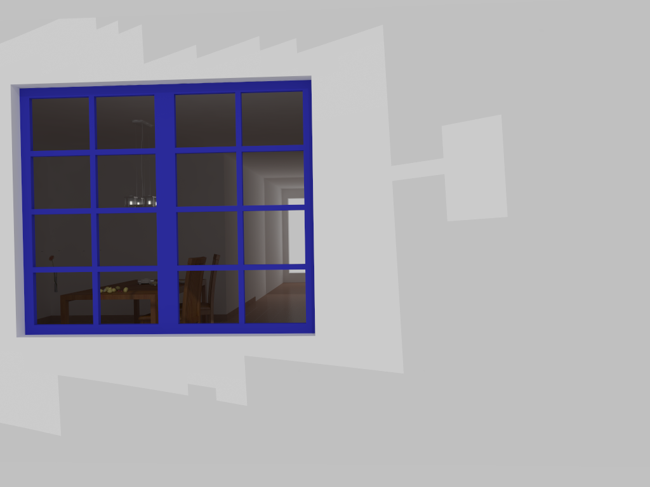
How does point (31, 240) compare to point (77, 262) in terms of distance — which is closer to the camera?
point (31, 240)

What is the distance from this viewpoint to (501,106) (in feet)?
9.93

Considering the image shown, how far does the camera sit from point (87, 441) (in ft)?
10.4

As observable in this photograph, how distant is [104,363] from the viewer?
3170 millimetres

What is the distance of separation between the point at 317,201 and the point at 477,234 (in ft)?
2.90

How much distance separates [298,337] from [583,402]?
1581 mm

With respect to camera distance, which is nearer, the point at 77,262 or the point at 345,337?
the point at 345,337

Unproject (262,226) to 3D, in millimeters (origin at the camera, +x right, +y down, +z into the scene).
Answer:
(-1308, -365, 11774)

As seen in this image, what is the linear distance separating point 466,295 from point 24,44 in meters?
2.83

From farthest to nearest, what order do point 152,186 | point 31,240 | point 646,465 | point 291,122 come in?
point 152,186 → point 291,122 → point 31,240 → point 646,465

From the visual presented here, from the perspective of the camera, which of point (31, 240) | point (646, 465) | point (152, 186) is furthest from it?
point (152, 186)

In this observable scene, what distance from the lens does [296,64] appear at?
121 inches

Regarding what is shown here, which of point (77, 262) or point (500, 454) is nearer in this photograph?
point (500, 454)

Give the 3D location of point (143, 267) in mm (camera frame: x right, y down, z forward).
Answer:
(-1043, 137, 3229)

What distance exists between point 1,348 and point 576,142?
11.1ft

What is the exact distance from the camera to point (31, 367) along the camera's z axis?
319 centimetres

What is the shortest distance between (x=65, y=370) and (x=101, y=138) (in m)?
4.48

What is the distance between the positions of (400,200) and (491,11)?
112 cm

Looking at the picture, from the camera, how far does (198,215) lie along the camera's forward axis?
27.5ft

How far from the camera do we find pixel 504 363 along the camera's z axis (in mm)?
3050

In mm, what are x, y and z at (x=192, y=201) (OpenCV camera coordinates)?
(-1974, -630, 8396)

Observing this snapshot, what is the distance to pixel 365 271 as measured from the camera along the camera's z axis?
3.08m

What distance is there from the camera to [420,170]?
3056 millimetres
